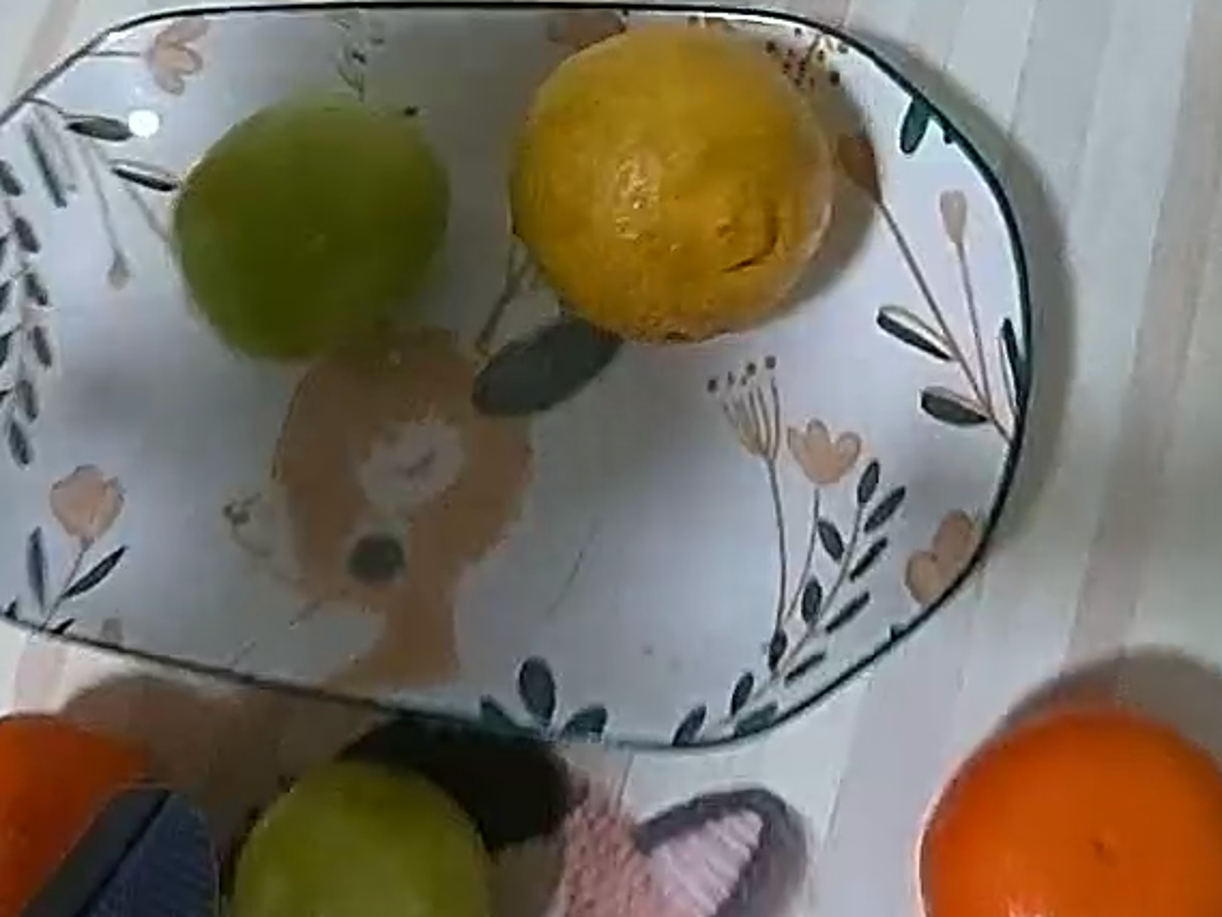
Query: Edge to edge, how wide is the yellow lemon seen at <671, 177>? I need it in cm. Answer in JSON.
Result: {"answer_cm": 6.1}
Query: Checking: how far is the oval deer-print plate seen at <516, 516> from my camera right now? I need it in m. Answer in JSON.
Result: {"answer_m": 0.286}
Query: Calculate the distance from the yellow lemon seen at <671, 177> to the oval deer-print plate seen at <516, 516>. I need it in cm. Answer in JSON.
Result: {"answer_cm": 8.7}
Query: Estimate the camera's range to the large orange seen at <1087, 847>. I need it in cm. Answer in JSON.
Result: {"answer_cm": 21.6}
